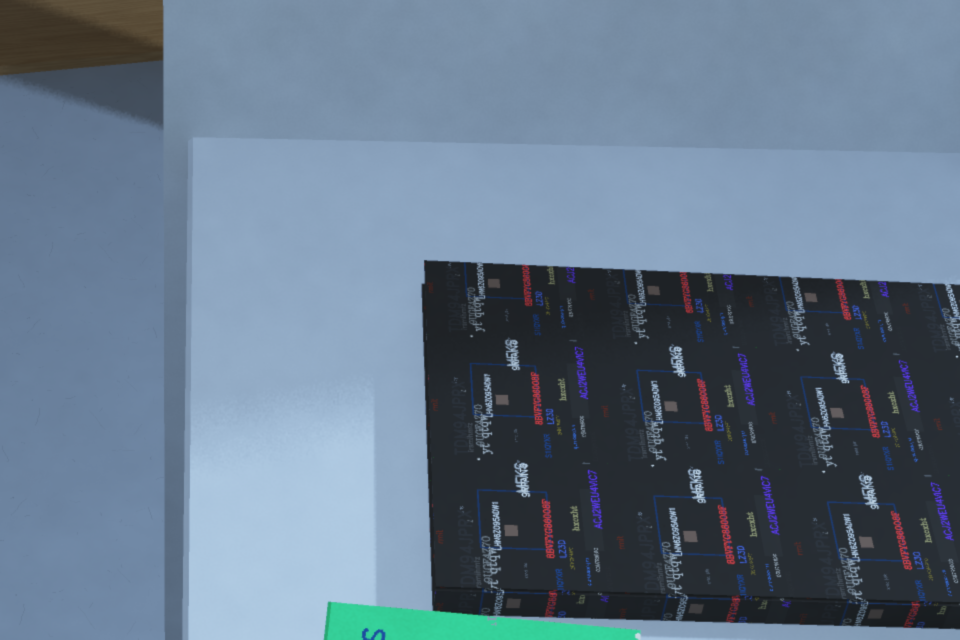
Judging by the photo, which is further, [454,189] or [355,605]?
[454,189]

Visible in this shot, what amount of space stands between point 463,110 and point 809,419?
8.06 inches

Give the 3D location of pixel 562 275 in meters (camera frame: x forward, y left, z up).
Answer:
(0.816, -0.032, 0.017)

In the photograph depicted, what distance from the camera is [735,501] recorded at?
0.74 meters

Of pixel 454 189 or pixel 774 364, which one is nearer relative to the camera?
pixel 774 364

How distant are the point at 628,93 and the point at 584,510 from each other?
219mm

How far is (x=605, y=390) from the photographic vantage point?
0.77 m

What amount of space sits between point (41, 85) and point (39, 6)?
0.365ft

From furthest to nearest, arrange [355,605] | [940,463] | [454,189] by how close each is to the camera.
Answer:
[454,189] → [940,463] → [355,605]

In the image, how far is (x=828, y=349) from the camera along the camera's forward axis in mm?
801

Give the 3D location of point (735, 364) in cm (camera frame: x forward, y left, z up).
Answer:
(79.0, -9.5, -1.6)

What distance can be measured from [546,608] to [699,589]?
0.05 m

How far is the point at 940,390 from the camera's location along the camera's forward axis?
791mm

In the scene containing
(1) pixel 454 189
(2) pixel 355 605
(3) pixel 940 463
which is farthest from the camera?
(1) pixel 454 189

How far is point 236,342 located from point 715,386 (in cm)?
17.8

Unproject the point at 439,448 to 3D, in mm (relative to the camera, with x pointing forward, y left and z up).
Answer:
(744, 14, -45)

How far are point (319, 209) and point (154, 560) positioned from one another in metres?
0.81

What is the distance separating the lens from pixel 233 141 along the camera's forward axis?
2.871 feet

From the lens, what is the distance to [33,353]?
1.75 metres

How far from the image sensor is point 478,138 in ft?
2.92

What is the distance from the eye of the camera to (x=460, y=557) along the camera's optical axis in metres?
0.71

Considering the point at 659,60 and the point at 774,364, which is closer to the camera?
the point at 774,364

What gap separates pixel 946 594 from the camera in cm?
71.9
